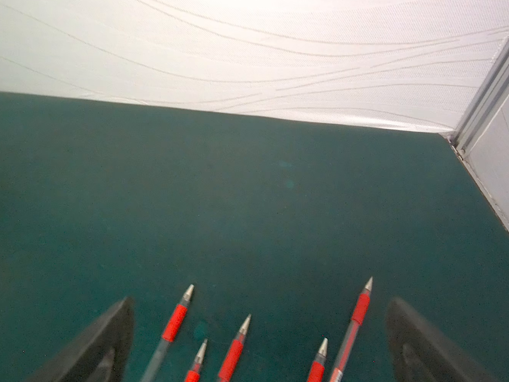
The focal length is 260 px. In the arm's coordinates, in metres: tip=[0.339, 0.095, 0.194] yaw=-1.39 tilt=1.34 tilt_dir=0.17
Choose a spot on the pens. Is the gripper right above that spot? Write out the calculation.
Pens: at (175, 322)
Going straight down, the gripper lands: below the picture
Gap right in the picture ≈ -0.073 m
Gap up in the picture ≈ 0.064 m
Picture right, in the arm's axes = (cos(yaw), sin(yaw)) = (cos(-1.39), sin(-1.39)) = (0.180, -0.984)
Picture up, in the arm's axes = (-sin(yaw), cos(yaw)) = (0.984, 0.180)
Move = gap right × picture right + gap up × picture up = -0.073 × (0.180, -0.984) + 0.064 × (0.984, 0.180) = (0.050, 0.083) m
Target = tip + move = (0.339, 0.095) + (0.050, 0.083) = (0.389, 0.178) m
Distance to move = √(0.050² + 0.083²) = 0.097 m
Lined up (within 0.02 m)? 0.097 ≥ 0.02, so no
